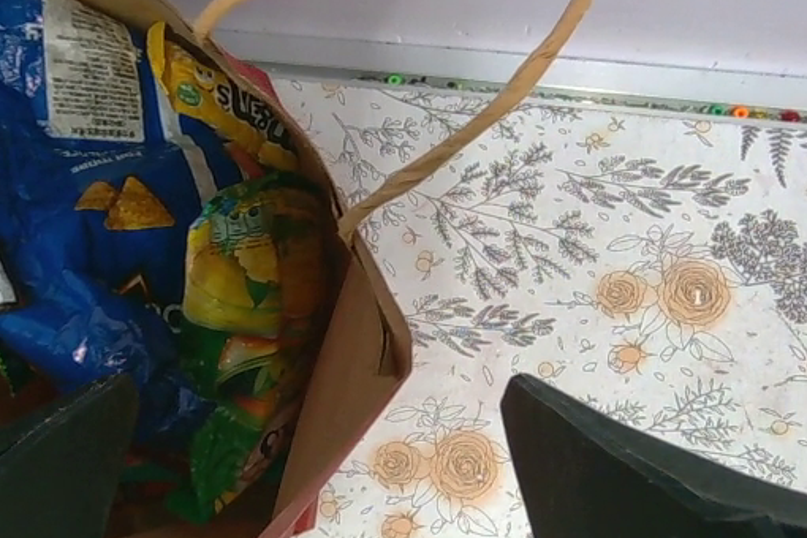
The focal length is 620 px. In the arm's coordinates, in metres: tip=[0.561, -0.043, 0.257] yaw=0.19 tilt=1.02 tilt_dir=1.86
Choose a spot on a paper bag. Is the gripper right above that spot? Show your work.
Paper bag: at (352, 380)
Spot straight below the gripper: (340, 386)
Error right in the image: about 0.004 m
Error up in the image: about 0.002 m
Image right, in the arm's axes = (cos(yaw), sin(yaw)) = (cos(0.19), sin(0.19)) = (0.982, 0.189)
Image up, in the arm's axes = (-sin(yaw), cos(yaw)) = (-0.189, 0.982)
Move = error right * image right + error up * image up = 0.004 * (0.982, 0.189) + 0.002 * (-0.189, 0.982) = (0.004, 0.003) m
Goal = tip + move = (0.561, -0.043) + (0.004, 0.003) = (0.565, -0.040) m
Length of the move = sqrt(0.004^2 + 0.003^2) = 0.005 m
Lined up (within 0.02 m)? 0.005 < 0.02, so yes
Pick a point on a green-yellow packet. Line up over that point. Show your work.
Green-yellow packet: at (247, 293)
Spot straight below the gripper: (340, 386)
Error right in the image: about -0.046 m
Error up in the image: about 0.038 m
Image right, in the arm's axes = (cos(yaw), sin(yaw)) = (cos(0.19), sin(0.19)) = (0.982, 0.189)
Image up, in the arm's axes = (-sin(yaw), cos(yaw)) = (-0.189, 0.982)
Move = error right * image right + error up * image up = -0.046 * (0.982, 0.189) + 0.038 * (-0.189, 0.982) = (-0.052, 0.029) m
Goal = tip + move = (0.561, -0.043) + (-0.052, 0.029) = (0.509, -0.014) m
Length of the move = sqrt((-0.052)^2 + 0.029^2) = 0.060 m
Lined up before moving (within 0.02 m)? 0.060 >= 0.02, so no
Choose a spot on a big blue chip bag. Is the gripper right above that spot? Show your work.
Big blue chip bag: at (15, 171)
Spot straight below the gripper: (340, 386)
Error right in the image: about -0.157 m
Error up in the image: about 0.097 m
Image right, in the arm's axes = (cos(yaw), sin(yaw)) = (cos(0.19), sin(0.19)) = (0.982, 0.189)
Image up, in the arm's axes = (-sin(yaw), cos(yaw)) = (-0.189, 0.982)
Move = error right * image right + error up * image up = -0.157 * (0.982, 0.189) + 0.097 * (-0.189, 0.982) = (-0.173, 0.066) m
Goal = tip + move = (0.561, -0.043) + (-0.173, 0.066) = (0.388, 0.023) m
Length of the move = sqrt((-0.173)^2 + 0.066^2) = 0.185 m
Lined up (within 0.02 m)? 0.185 >= 0.02, so no
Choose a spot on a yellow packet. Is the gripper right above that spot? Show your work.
Yellow packet: at (211, 84)
Spot straight below the gripper: (340, 386)
Error right in the image: about -0.087 m
Error up in the image: about 0.163 m
Image right, in the arm's axes = (cos(yaw), sin(yaw)) = (cos(0.19), sin(0.19)) = (0.982, 0.189)
Image up, in the arm's axes = (-sin(yaw), cos(yaw)) = (-0.189, 0.982)
Move = error right * image right + error up * image up = -0.087 * (0.982, 0.189) + 0.163 * (-0.189, 0.982) = (-0.116, 0.144) m
Goal = tip + move = (0.561, -0.043) + (-0.116, 0.144) = (0.445, 0.101) m
Length of the move = sqrt((-0.116)^2 + 0.144^2) = 0.185 m
Lined up (within 0.02 m)? 0.185 >= 0.02, so no
